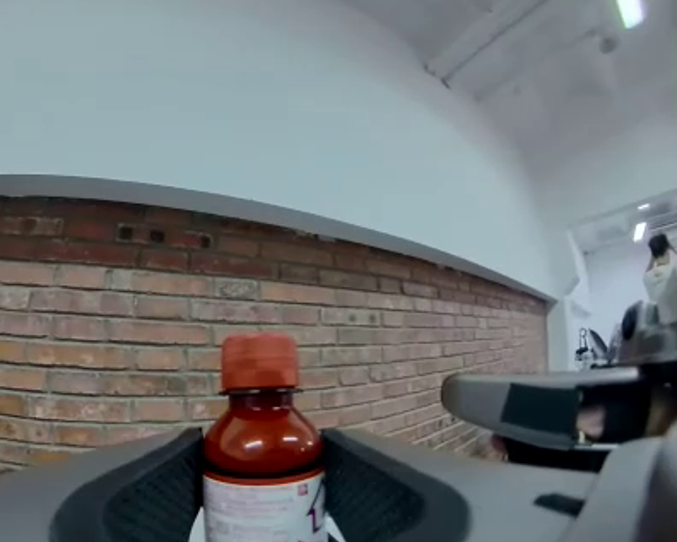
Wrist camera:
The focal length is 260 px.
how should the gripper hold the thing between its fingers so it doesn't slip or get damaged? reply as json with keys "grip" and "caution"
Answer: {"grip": "hold it firmly around the body with even pressure from both sides", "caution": "keep it upright and don't squeeze too hard"}
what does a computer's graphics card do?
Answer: it handles drawing images and video so they can be shown on a screen.
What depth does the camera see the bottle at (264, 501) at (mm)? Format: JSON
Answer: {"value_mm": 59}
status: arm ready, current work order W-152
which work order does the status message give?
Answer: W-152
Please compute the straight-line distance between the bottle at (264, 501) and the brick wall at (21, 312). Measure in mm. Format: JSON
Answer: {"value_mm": 672}
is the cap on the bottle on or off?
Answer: it's on
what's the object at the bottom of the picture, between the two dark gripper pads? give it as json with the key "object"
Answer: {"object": "brown bottle with a red cap and a white label"}
